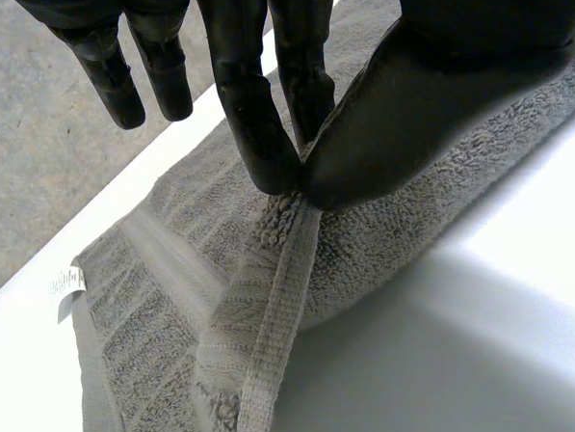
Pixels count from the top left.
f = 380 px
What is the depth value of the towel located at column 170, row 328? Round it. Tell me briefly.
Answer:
22 centimeters or so.
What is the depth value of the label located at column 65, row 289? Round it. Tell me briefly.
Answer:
33 centimeters or so.
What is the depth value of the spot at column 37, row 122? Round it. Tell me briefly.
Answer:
59 centimeters or so.
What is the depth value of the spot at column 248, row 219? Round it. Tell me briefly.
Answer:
26 centimeters or so.
